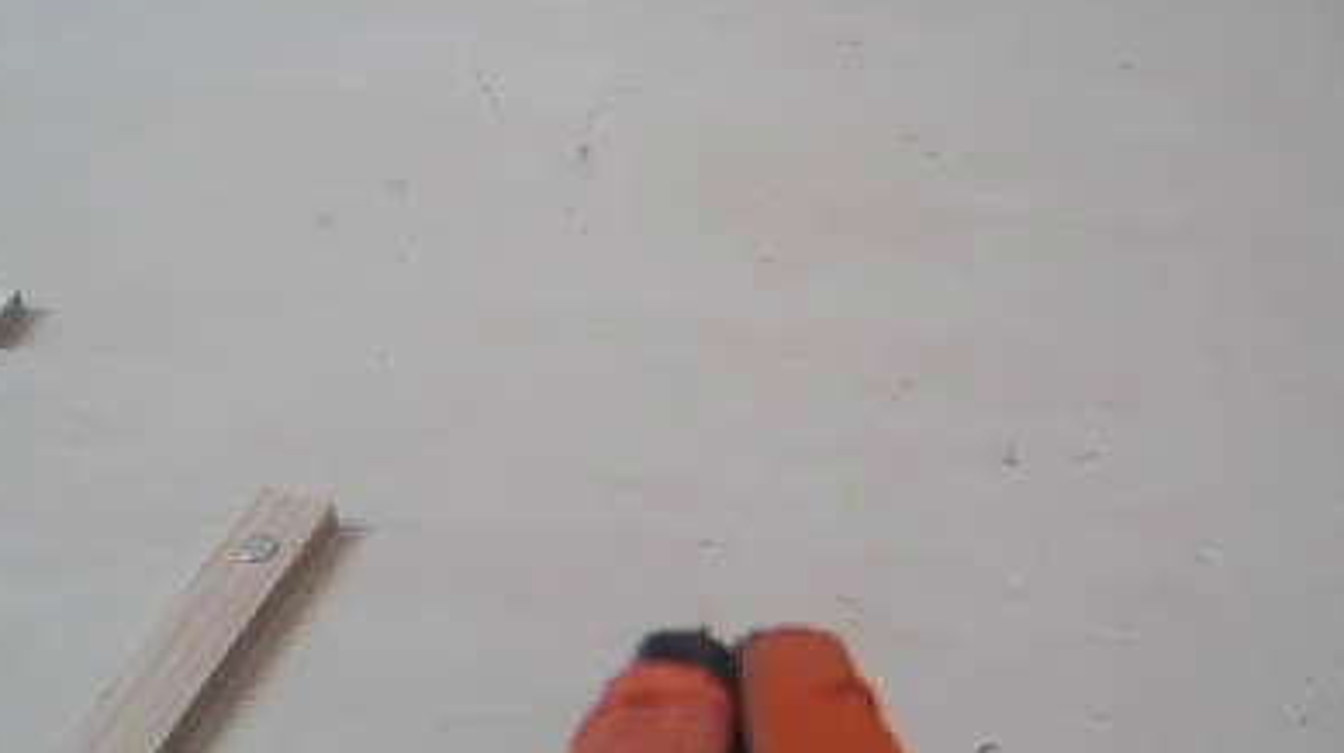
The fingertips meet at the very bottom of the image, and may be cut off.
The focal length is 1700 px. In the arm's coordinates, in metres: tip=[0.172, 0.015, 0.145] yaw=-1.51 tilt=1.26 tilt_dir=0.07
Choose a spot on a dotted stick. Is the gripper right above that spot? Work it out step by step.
Dotted stick: at (153, 709)
Where the gripper would land: below the picture
Error right in the picture ≈ -0.116 m
Error up in the picture ≈ 0.142 m
Picture right, in the arm's axes = (cos(yaw), sin(yaw)) = (cos(-1.51), sin(-1.51)) = (0.061, -0.998)
Picture up, in the arm's axes = (-sin(yaw), cos(yaw)) = (0.998, 0.061)
Move = error right * picture right + error up * picture up = -0.116 * (0.061, -0.998) + 0.142 * (0.998, 0.061) = (0.135, 0.124) m
New position = tip + move = (0.172, 0.015) + (0.135, 0.124) = (0.307, 0.139) m
Length of the move = sqrt(0.135^2 + 0.124^2) = 0.183 m
Lined up (within 0.02 m)? 0.183 >= 0.02, so no
